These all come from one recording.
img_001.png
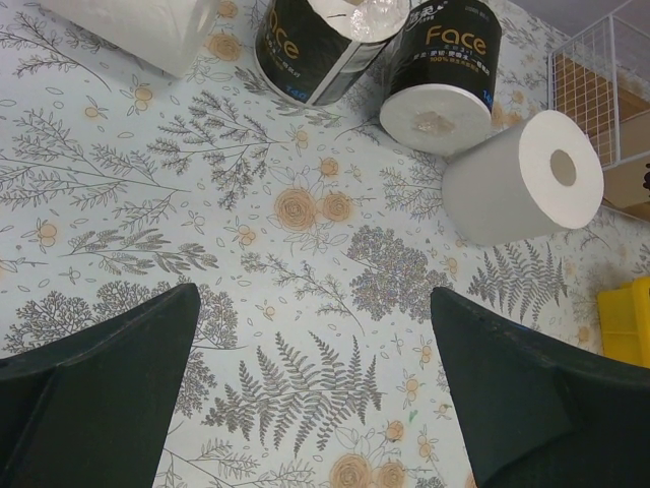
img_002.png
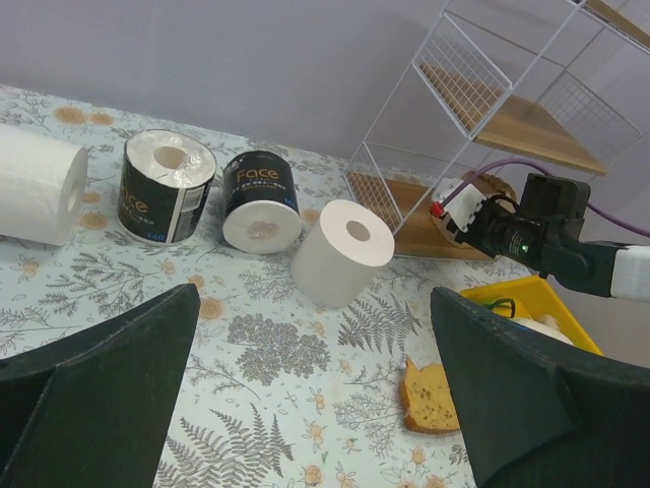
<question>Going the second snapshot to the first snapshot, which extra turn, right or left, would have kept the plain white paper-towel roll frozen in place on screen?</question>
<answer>right</answer>
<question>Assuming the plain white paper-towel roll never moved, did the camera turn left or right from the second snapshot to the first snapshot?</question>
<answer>left</answer>
